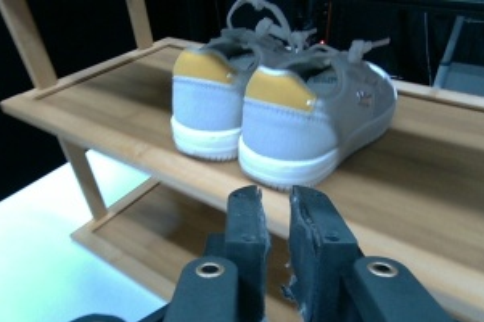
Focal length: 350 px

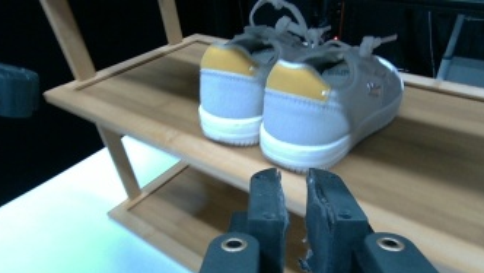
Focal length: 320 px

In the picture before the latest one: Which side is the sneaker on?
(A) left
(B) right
(B)
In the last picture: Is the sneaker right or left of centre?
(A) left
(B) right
(B)
